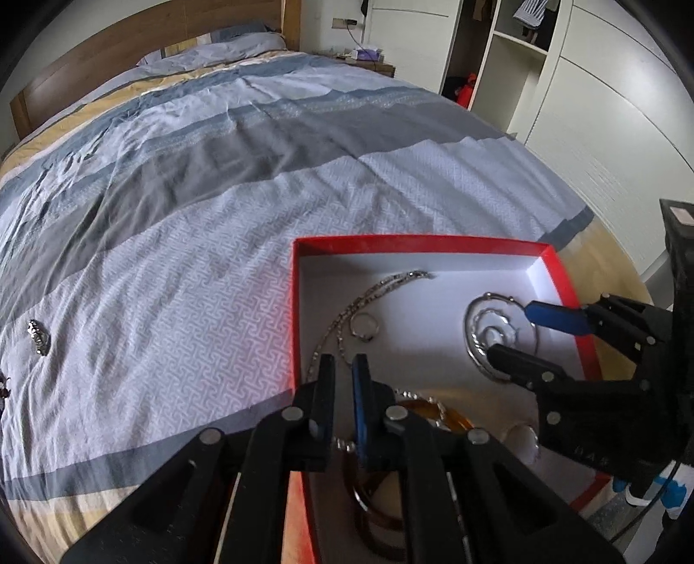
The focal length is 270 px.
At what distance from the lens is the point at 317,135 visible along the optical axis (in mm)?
284

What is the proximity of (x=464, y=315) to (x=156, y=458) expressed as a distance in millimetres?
220

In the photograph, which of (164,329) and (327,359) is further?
(164,329)

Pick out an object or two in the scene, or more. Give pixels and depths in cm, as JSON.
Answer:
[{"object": "bed", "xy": [216, 173], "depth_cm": 23.3}]

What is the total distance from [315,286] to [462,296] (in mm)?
104

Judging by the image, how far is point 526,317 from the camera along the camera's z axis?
174mm

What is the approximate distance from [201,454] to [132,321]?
151mm

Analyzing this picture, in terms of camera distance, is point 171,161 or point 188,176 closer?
point 188,176

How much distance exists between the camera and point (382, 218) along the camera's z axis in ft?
0.674

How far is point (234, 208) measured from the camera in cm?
20.3

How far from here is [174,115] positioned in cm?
36.3

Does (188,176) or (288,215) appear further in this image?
(188,176)

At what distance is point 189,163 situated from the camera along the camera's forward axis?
0.247 m

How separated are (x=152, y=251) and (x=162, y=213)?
48 millimetres

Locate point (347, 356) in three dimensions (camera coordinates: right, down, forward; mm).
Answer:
(2, 37, 151)

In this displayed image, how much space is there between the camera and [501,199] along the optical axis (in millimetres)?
233

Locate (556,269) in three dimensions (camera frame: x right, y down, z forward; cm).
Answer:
(17.0, -1.8, 16.3)

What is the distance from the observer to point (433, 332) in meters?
0.164
